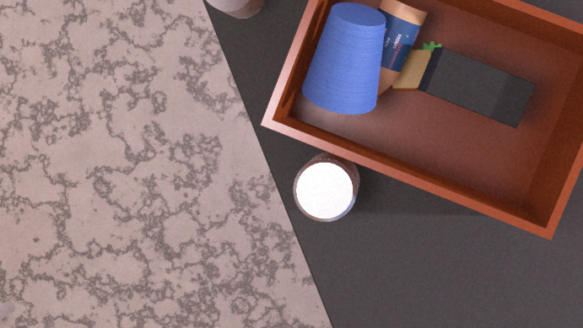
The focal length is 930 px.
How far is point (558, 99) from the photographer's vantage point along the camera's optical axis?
1.047 meters

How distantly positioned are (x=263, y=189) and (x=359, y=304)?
36.83 inches

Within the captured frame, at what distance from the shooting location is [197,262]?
6.675ft

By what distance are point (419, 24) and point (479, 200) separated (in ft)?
0.633

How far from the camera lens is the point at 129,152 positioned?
2.031 m

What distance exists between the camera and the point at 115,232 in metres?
2.048

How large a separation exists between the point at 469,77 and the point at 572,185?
14.4cm

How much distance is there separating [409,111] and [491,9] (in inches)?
6.46

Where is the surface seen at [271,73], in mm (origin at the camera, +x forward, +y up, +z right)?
(1079, 105, -23)

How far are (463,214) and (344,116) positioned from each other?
17.6 cm

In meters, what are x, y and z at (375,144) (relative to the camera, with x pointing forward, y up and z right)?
(1.071, 0.022, 0.097)

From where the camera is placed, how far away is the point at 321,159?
96.2 centimetres

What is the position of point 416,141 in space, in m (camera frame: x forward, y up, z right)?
(1.066, 0.026, 0.143)

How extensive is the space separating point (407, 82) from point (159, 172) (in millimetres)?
1105

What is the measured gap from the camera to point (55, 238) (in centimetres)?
206.2

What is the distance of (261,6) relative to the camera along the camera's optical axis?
107.2 centimetres

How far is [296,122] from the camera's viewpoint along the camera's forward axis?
1.012 meters

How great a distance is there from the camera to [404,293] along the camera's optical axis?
3.554 ft
